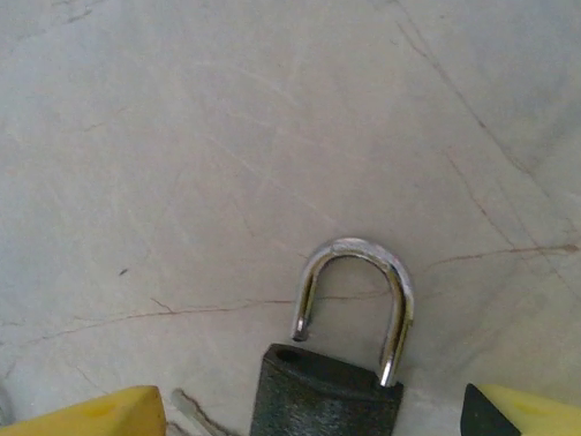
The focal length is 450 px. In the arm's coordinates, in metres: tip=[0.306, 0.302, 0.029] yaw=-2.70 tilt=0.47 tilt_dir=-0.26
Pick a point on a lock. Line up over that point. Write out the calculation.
Lock: at (323, 420)
Going straight down, the gripper lands at: (315, 406)
Error right in the image ≈ 0.002 m
Error up in the image ≈ -0.003 m
Image right, in the arm's axes = (cos(yaw), sin(yaw)) = (cos(-2.70), sin(-2.70)) = (-0.904, -0.427)
Image up, in the arm's axes = (-sin(yaw), cos(yaw)) = (0.427, -0.904)
Move = error right * image right + error up * image up = 0.002 * (-0.904, -0.427) + (-0.003) * (0.427, -0.904) = (-0.003, 0.002) m
Goal = tip + move = (0.306, 0.302) + (-0.003, 0.002) = (0.303, 0.304) m
Distance to move = sqrt((-0.003)^2 + 0.002^2) = 0.004 m
Lined up already (within 0.02 m)? 0.004 < 0.02, so yes
